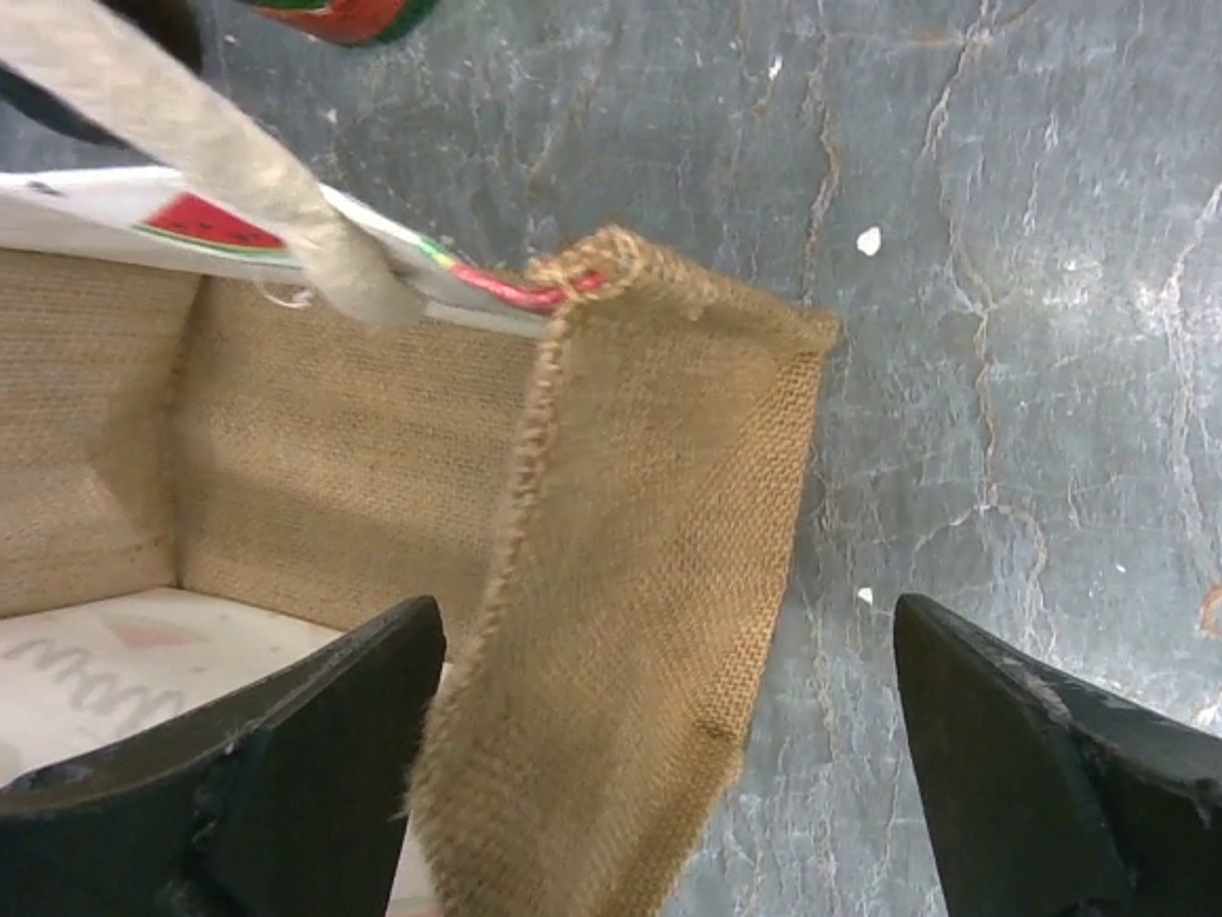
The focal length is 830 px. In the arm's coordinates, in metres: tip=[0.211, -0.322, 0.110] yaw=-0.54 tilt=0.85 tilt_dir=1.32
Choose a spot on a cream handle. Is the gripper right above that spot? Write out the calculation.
Cream handle: pixel (203, 148)
Spot straight below the gripper: (744, 560)
Gap right in the picture: about -0.035 m
Gap up in the picture: about 0.064 m
Picture right, in the arm's axes = (cos(yaw), sin(yaw)) = (cos(-0.54), sin(-0.54)) = (0.858, -0.514)
Picture up, in the arm's axes = (-sin(yaw), cos(yaw)) = (0.514, 0.858)
Move = gap right * picture right + gap up * picture up = -0.035 * (0.858, -0.514) + 0.064 * (0.514, 0.858) = (0.003, 0.073) m
Target = tip + move = (0.211, -0.322) + (0.003, 0.073) = (0.214, -0.249) m
Distance to move = sqrt(0.003^2 + 0.073^2) = 0.073 m
Lined up (within 0.02 m)? 0.073 >= 0.02, so no
